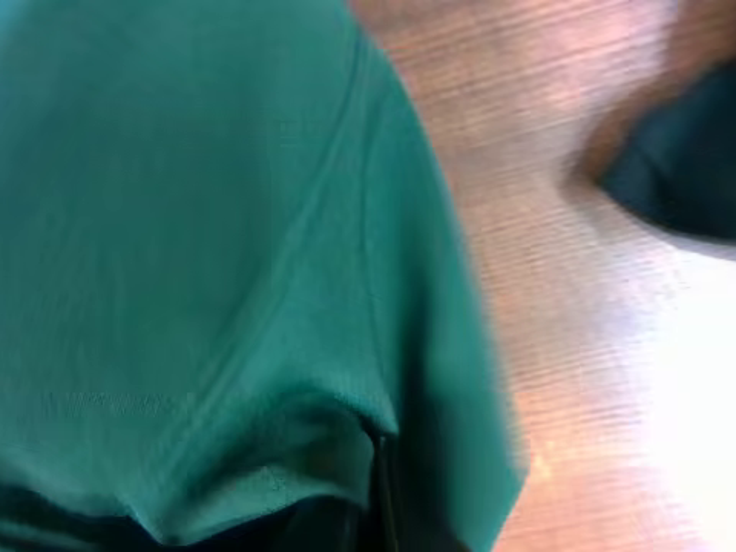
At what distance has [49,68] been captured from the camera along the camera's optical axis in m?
0.14

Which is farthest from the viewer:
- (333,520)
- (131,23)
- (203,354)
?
(203,354)

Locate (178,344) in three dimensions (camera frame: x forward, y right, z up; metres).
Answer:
(0.158, -0.059, -0.021)

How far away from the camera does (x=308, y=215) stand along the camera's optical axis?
14.3cm

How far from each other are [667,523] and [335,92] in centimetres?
17.6

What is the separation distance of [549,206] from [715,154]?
0.04 m

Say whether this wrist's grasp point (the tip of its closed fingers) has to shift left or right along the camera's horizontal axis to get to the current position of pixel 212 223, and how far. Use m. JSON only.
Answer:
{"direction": "left", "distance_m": 0.048}

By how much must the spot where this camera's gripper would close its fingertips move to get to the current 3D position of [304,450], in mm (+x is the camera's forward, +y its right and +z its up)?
(64, -22, -21)

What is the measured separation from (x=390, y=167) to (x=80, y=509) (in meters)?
0.16

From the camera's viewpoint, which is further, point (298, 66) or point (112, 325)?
point (112, 325)

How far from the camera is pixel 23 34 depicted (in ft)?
0.45

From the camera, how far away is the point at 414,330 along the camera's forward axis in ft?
0.49

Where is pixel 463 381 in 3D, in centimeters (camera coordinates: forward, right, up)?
(15.5, 3.0, -3.3)

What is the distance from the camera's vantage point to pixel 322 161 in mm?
139

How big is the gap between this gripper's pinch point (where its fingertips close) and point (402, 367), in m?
0.06

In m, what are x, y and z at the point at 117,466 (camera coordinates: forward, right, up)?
(0.169, -0.084, -0.064)

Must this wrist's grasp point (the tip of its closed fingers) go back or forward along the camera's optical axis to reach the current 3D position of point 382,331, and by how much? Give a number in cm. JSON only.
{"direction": "forward", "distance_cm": 5.4}

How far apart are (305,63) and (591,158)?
8.2cm

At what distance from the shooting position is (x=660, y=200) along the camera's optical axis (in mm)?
128

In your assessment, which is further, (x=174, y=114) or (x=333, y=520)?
(x=174, y=114)

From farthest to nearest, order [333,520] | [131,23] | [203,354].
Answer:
[203,354], [131,23], [333,520]

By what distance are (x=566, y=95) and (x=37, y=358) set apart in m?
0.18

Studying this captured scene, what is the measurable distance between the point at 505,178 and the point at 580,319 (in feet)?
0.16

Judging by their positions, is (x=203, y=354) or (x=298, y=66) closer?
(x=298, y=66)

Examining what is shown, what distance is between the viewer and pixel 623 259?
14.3cm

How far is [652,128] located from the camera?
0.407ft

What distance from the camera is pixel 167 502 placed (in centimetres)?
16.9
